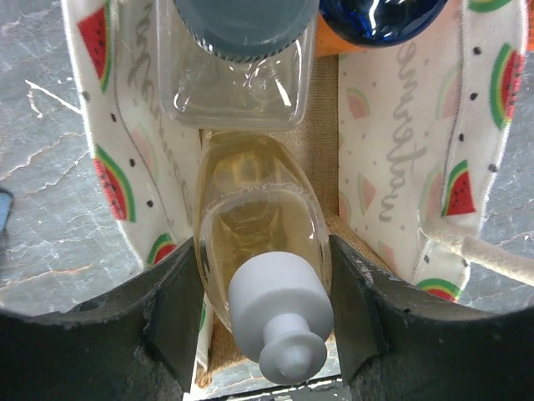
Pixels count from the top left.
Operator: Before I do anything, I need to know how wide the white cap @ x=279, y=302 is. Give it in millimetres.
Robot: Approximately 30mm
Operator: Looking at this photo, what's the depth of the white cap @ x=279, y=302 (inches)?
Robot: Approximately 3.7in
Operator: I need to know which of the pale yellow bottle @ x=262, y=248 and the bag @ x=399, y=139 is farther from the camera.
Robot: The bag
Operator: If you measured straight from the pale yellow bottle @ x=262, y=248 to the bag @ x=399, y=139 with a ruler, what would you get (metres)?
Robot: Approximately 0.131m
